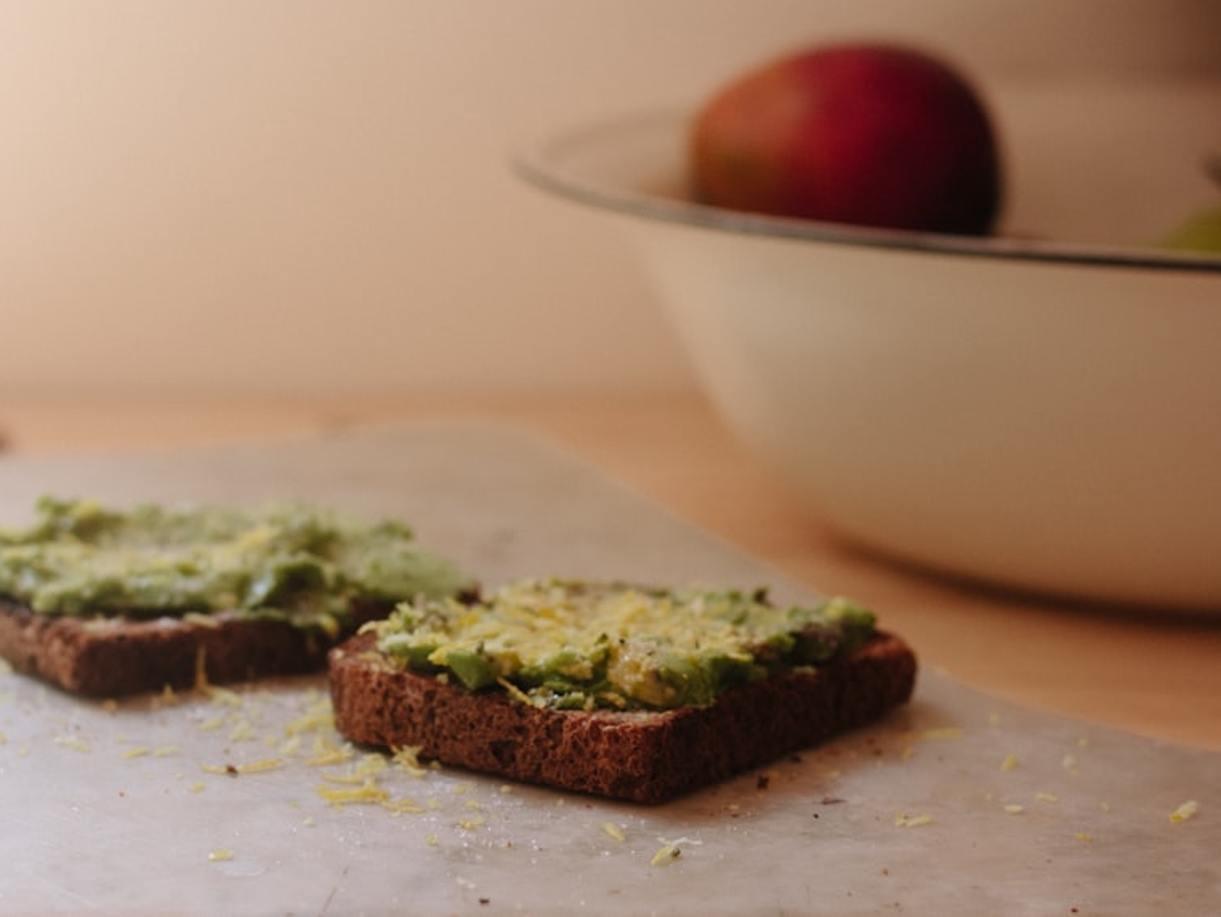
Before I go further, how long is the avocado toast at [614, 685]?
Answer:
Around 12.3 cm, longest side.
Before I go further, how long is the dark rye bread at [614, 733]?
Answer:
Around 12.0 cm, longest side.
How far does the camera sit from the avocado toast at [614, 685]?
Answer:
The avocado toast at [614, 685] sits about 62.7 cm away.
